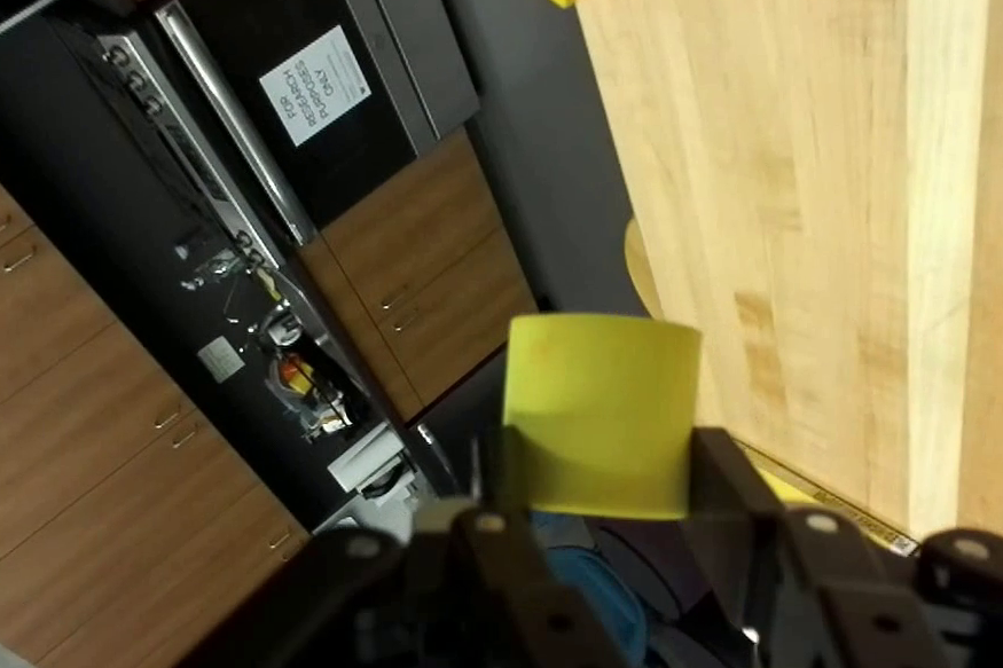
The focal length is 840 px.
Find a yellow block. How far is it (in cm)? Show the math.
Location: (600, 368)
Edges: (591, 513), (606, 315)
Apparent size = √((606 − 591)² + (513 − 315)²) = 199 px
Actual size ≈ 3.7 cm
Depth = focal length × actual size ÷ apparent size = 840 × 3.7 ÷ 199 = 15.6 cm
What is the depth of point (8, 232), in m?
2.338
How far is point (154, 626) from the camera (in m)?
2.832
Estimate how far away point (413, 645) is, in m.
0.117
